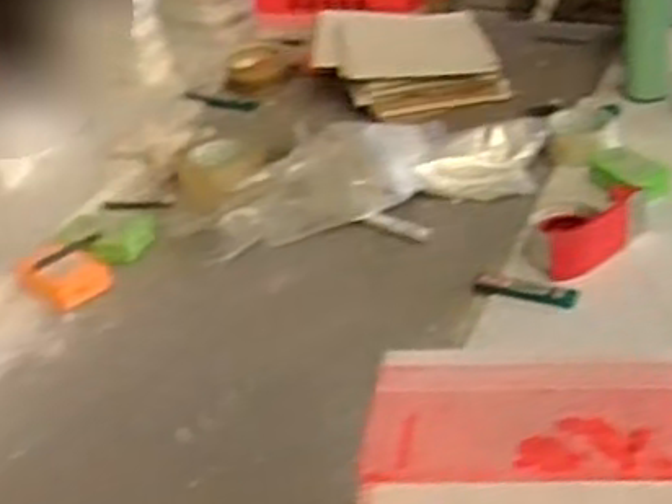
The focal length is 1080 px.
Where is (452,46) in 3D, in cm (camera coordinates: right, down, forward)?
(18.1, -31.3, 164.9)

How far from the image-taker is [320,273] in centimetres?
125.0

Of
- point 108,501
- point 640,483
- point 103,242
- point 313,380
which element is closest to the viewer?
point 640,483

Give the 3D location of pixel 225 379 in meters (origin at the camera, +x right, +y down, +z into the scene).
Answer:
(-0.105, 0.127, 1.097)

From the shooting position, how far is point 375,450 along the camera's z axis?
1.900ft

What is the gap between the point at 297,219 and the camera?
1319 millimetres

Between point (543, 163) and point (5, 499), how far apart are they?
0.749 meters

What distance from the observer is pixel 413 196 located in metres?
1.347

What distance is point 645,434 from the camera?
567 mm

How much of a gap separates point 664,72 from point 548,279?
0.513 m

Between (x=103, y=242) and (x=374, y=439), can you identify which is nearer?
(x=374, y=439)

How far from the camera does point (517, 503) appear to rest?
54.7 cm

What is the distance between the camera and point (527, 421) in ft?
1.910

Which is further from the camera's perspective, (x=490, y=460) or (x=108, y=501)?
(x=108, y=501)

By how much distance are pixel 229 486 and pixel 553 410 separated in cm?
43.2

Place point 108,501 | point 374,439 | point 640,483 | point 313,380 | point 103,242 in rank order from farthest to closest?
point 103,242 → point 313,380 → point 108,501 → point 374,439 → point 640,483

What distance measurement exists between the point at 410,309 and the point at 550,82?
0.687 metres

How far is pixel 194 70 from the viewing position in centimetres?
188.3

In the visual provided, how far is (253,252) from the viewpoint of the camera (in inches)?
51.07

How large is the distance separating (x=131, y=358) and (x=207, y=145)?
410mm

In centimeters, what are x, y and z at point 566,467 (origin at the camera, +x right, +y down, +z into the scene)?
(12.1, 11.3, 55.2)

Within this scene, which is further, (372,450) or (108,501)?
(108,501)

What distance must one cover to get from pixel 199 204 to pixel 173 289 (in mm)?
202
